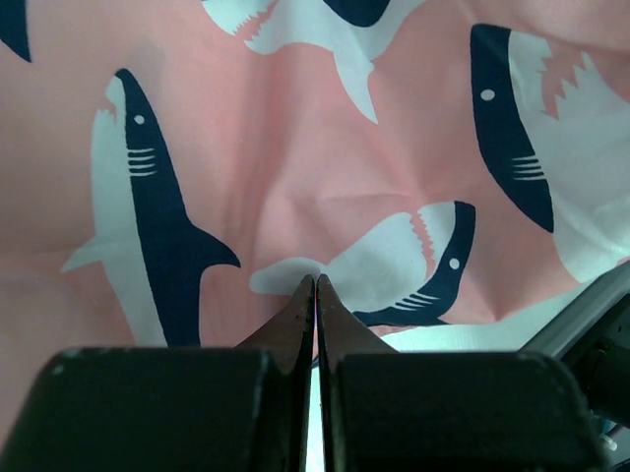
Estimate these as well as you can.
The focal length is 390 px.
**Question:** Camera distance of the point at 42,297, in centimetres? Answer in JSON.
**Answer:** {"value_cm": 12.3}

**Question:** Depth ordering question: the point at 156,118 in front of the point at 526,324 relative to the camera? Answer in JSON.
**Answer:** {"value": true}

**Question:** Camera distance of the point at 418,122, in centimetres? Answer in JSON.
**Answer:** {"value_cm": 17.2}

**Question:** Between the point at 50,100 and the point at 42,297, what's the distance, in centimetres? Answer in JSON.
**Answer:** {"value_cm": 6.2}

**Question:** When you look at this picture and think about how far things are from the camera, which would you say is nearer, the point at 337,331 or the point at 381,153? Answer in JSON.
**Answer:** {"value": "point at 337,331"}

